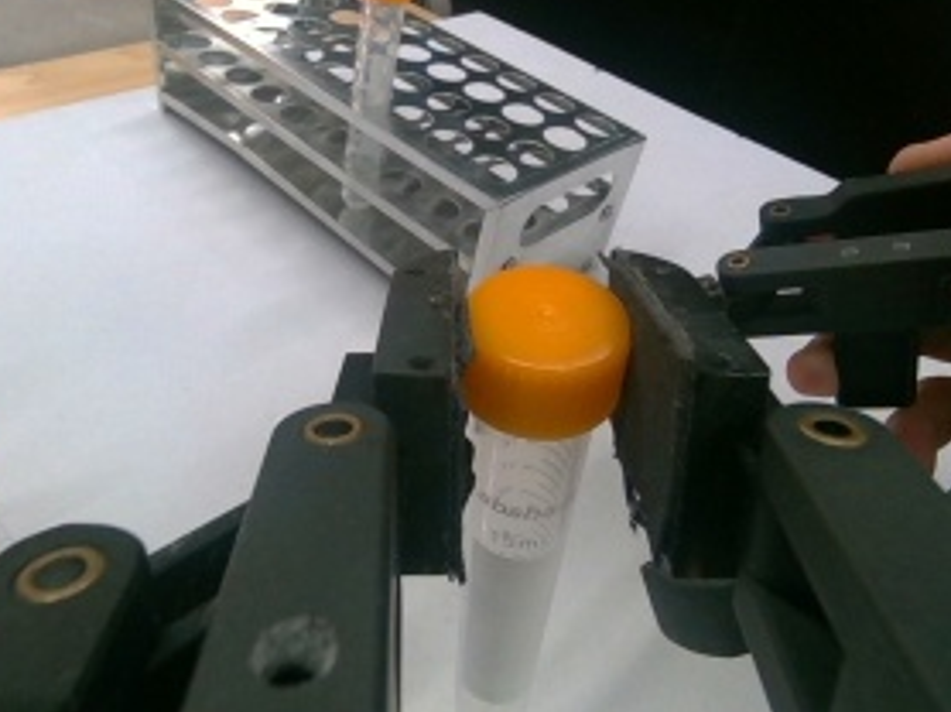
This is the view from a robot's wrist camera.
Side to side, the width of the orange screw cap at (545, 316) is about 18 mm.
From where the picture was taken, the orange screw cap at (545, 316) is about 93 mm away.
